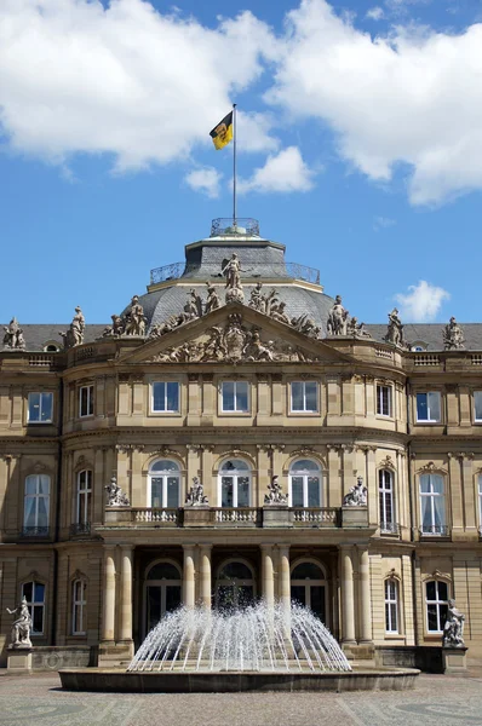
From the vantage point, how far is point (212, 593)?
193 ft

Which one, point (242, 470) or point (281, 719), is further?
point (242, 470)

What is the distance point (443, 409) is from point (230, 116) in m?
20.1

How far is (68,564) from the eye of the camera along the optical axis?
2418 inches

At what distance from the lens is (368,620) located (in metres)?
54.7

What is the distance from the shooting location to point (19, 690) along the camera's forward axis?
41906mm

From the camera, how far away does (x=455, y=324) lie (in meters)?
65.5

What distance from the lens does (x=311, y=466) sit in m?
60.5

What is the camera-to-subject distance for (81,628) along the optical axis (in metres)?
60.1

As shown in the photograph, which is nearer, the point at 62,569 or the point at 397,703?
the point at 397,703

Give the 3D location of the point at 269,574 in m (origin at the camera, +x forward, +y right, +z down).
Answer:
(54.94, 1.26, 9.37)

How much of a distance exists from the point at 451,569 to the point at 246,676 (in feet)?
89.0

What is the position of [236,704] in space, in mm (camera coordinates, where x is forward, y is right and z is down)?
(34250, -117, 9462)

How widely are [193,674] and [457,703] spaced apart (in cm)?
792

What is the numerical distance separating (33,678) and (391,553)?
19.7m

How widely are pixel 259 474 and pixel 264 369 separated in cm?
516

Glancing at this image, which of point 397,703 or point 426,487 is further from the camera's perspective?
point 426,487

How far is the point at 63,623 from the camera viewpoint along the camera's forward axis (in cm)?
6059

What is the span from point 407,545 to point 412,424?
641cm

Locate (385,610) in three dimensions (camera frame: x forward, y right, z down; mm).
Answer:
(60031, 7015, 12005)

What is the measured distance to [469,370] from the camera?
64.1 metres
